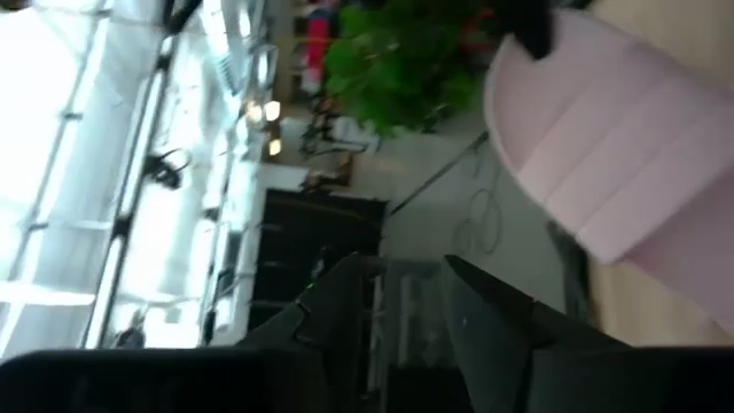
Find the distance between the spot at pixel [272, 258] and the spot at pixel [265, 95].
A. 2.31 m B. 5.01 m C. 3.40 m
A.
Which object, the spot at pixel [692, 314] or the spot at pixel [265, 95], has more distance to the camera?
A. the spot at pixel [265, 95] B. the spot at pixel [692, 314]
A.
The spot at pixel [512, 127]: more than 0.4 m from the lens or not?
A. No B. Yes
A.
